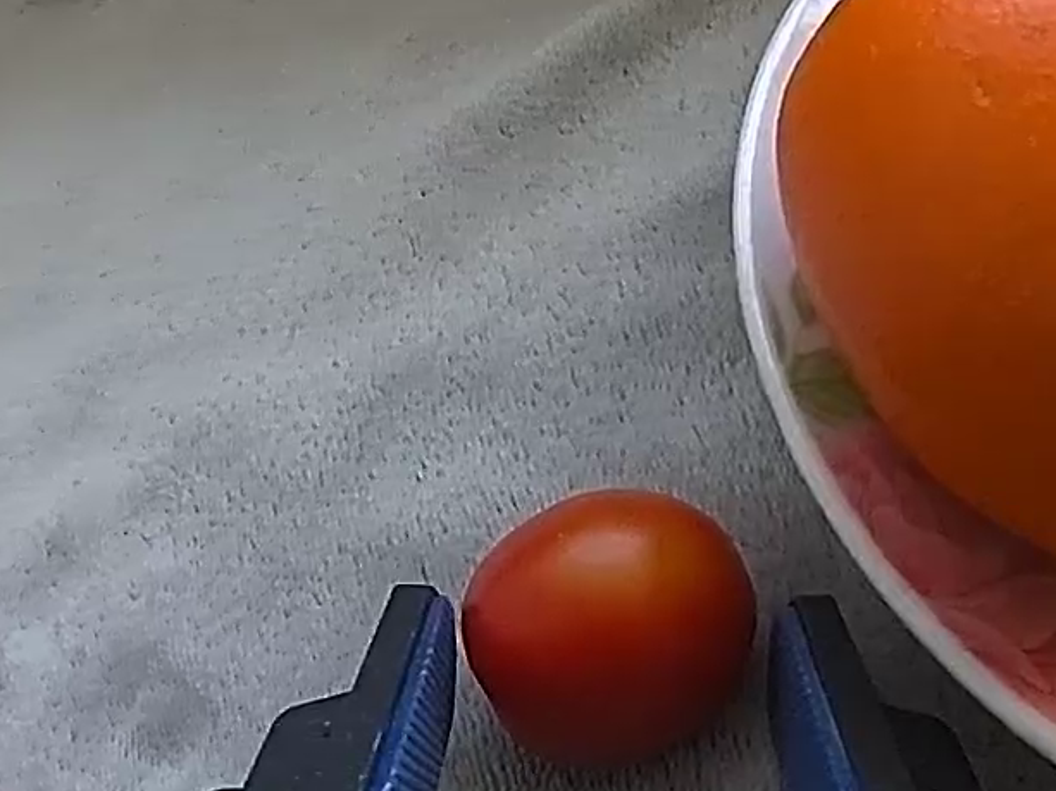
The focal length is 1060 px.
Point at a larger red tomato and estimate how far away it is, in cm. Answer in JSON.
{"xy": [607, 629], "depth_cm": 10.7}
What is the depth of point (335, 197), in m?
0.18
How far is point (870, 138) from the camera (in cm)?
8.5
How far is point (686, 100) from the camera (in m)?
0.18
